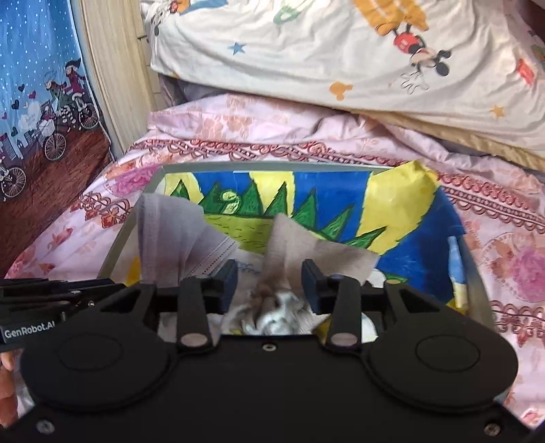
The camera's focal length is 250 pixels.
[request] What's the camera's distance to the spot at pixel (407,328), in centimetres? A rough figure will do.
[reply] About 6 cm
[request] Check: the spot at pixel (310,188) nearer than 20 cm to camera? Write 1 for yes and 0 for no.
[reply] 0
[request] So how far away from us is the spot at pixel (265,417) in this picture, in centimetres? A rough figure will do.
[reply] About 4 cm
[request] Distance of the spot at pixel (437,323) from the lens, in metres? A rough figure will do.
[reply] About 0.06 m
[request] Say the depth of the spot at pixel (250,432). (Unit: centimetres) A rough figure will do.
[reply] About 3 cm
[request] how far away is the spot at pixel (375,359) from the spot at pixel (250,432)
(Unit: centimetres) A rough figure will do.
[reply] About 3 cm
